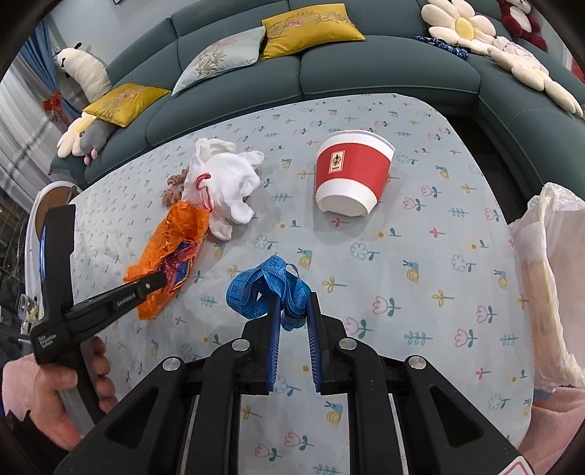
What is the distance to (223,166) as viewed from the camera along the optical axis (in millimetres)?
238

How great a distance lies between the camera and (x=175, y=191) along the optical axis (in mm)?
303

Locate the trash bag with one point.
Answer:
[552, 278]

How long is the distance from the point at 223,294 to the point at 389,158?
0.220 metres

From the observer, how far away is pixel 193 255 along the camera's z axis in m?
0.232

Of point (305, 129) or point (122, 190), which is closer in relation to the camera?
point (305, 129)

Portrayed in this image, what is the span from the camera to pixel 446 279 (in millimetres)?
164

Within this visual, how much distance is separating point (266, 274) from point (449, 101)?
91.9 centimetres

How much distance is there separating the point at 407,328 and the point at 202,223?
8.53 inches

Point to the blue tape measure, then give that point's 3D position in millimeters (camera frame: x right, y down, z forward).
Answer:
(263,289), at (-17, 24, 122)

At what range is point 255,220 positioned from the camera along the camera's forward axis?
0.247 m

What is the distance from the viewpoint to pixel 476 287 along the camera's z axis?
151mm

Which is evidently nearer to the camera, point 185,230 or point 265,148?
point 185,230

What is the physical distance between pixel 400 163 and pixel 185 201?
0.258 meters

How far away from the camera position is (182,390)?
0.186 feet

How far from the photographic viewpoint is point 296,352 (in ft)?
0.561

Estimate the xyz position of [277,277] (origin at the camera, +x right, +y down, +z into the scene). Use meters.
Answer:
(-0.009, 0.017, 0.118)

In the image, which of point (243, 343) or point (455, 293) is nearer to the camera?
point (243, 343)

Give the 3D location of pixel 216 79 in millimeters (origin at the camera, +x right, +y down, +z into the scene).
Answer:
(-310, -669, 696)
